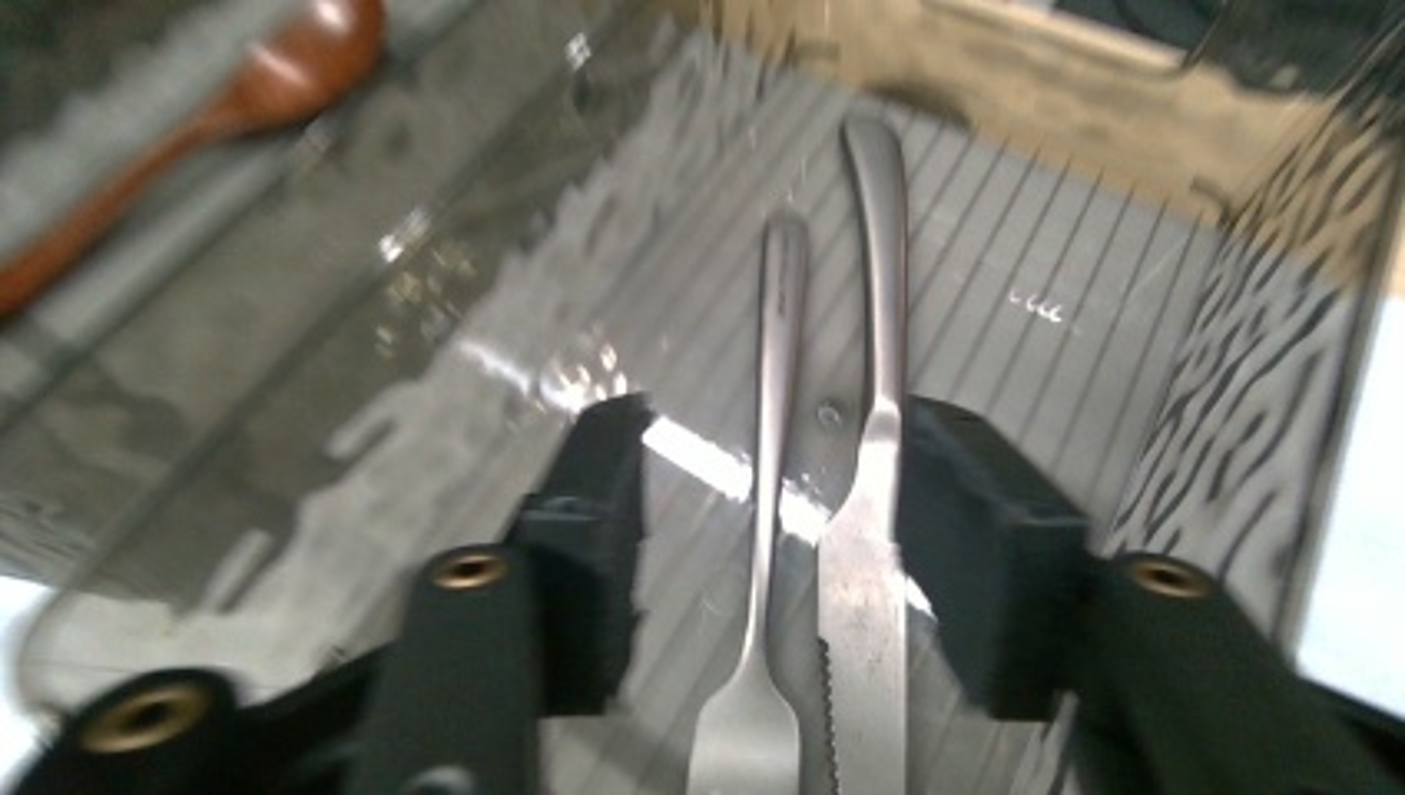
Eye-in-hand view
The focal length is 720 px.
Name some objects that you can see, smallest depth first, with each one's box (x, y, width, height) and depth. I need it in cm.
1. silver fork: [686, 212, 123, 583]; 16.0 cm
2. silver knife: [818, 116, 90, 679]; 17.3 cm
3. brown wooden spoon: [0, 0, 384, 318]; 23.6 cm

